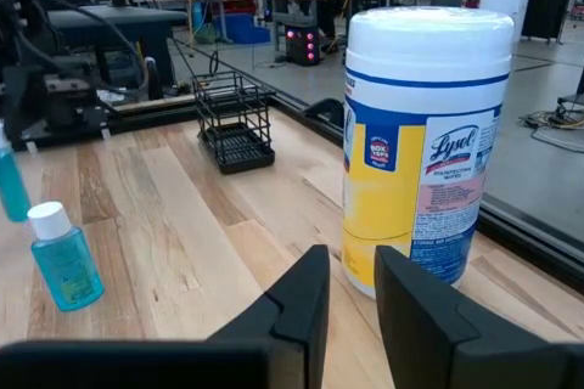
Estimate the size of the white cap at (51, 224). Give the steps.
Actual size ~ 2.8 cm
Opposite edges: (42, 203), (57, 237)
Size in pixels = sqrt((57 - 42)**2 + (237 - 203)**2) = 37 px
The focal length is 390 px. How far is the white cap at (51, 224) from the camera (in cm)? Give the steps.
Distance = focal length * actual size / size in pixels = 390 * 2.8 / 37 = 29.5 cm
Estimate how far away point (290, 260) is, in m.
0.372
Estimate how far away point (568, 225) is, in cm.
196.1
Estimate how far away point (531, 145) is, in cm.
288.3
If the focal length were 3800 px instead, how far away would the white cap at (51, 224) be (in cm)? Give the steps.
Distance = focal length * actual size / size in pixels = 3800 * 2.8 / 37 = 287.6 cm
